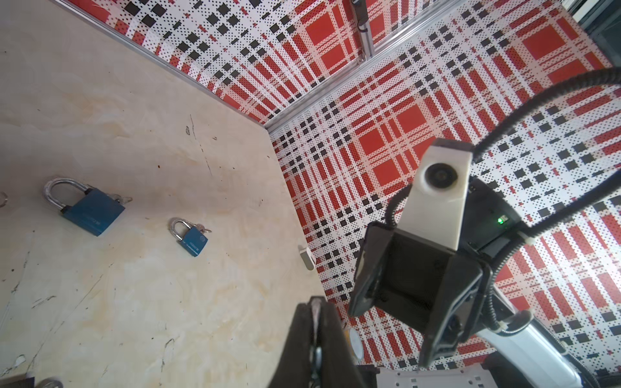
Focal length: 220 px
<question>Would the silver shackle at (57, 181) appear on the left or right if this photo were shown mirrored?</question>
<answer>Right</answer>
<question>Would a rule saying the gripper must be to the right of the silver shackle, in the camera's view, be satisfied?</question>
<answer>Yes</answer>
